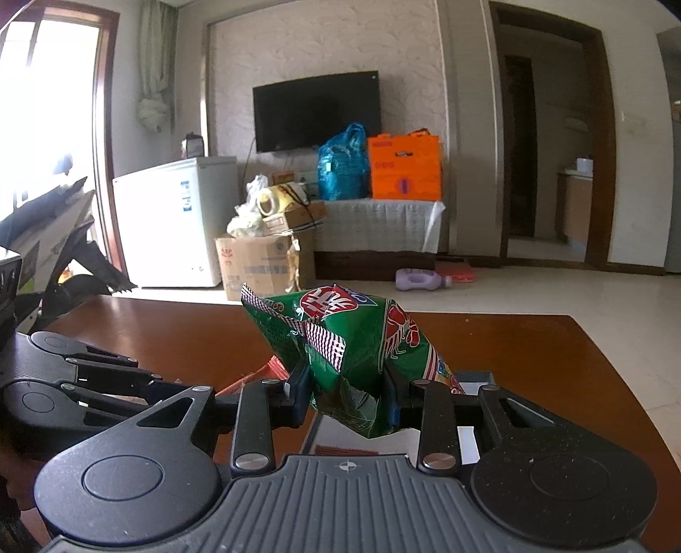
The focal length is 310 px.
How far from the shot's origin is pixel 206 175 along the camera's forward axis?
1.79 metres

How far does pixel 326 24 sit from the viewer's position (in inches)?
69.27

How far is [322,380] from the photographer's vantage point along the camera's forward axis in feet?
0.41

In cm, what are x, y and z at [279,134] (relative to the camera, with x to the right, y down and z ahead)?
(-50.7, -113.8, 210.0)

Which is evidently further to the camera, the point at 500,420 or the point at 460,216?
the point at 460,216

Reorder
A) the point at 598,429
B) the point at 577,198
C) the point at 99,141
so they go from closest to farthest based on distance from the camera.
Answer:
the point at 598,429
the point at 99,141
the point at 577,198

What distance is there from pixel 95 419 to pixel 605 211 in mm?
2976

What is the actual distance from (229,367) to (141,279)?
2.22 metres

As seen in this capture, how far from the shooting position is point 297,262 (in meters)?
1.58

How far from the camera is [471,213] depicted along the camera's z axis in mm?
2106

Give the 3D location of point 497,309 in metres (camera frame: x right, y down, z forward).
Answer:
(0.789, 0.106, 1.560)

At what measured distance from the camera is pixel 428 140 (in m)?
1.57

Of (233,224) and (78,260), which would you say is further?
(233,224)

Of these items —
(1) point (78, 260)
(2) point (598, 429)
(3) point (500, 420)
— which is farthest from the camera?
(1) point (78, 260)

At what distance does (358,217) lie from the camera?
1855 millimetres

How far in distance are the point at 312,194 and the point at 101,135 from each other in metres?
1.79

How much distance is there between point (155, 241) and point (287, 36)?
1852 mm

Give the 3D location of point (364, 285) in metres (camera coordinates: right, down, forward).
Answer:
(0.098, -0.023, 1.936)

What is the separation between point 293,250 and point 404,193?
0.74 m

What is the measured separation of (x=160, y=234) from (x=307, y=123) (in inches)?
51.12

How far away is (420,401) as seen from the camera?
97mm

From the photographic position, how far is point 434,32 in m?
1.66
